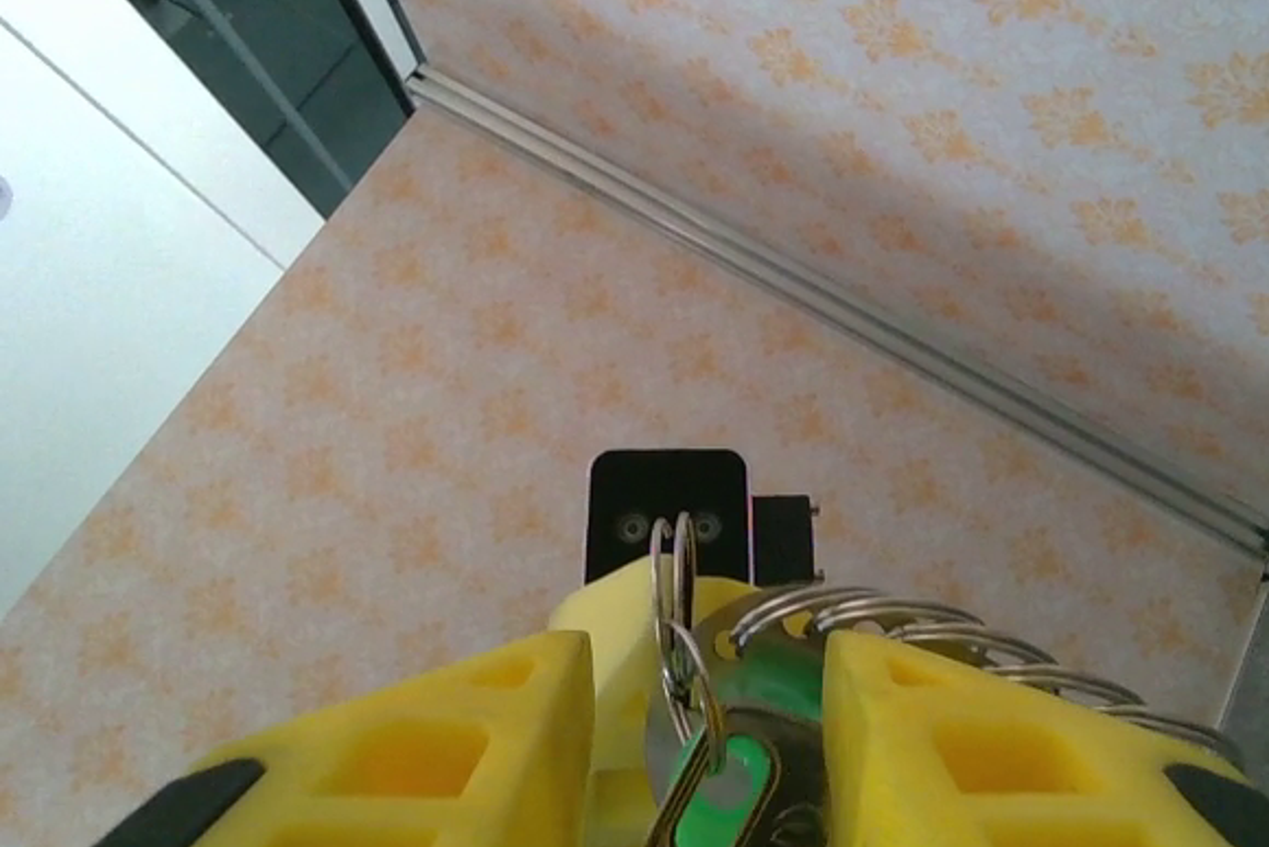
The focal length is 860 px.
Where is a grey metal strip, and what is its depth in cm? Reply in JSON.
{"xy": [688, 224], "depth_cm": 86.4}
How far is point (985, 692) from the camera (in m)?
0.07
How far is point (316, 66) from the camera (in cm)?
278.0
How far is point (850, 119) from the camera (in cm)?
60.9
